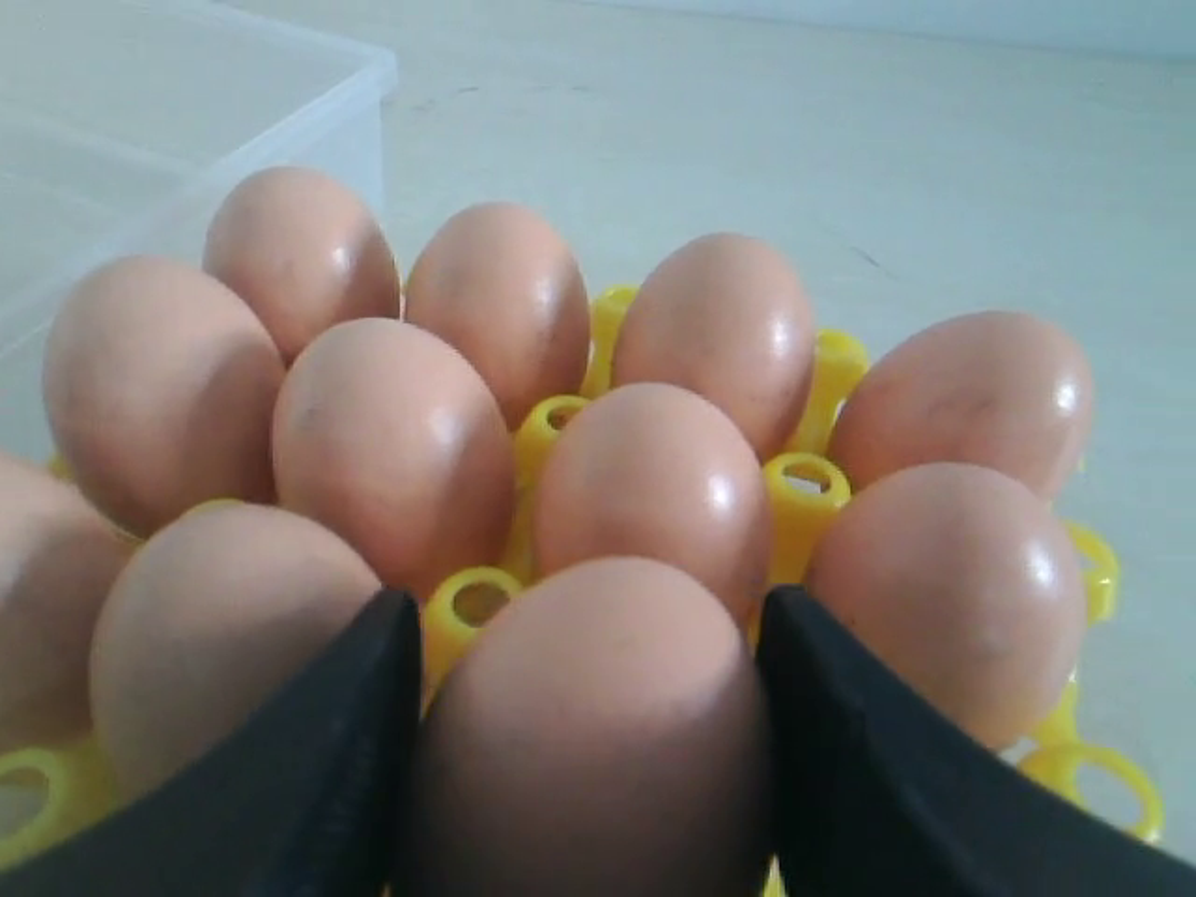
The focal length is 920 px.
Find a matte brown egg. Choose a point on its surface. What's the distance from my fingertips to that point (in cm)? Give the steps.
Where the fingertips would meet: pixel (590, 655), depth ≈ 12.0 cm
Matte brown egg: pixel (589, 783), depth ≈ 8.4 cm
Forward = object depth − fingertip depth = 8.4 − 12.0 = -3.6 cm
Right of the fingertips ≈ 0.0 cm
Down from the fingertips ≈ 0.2 cm
Straight-line distance = √(forward² + right² + down²) = √((-3.6)² + 0.0² + 0.2²) = 3.6 cm
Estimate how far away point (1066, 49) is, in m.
0.490
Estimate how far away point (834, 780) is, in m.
0.089
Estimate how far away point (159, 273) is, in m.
0.172
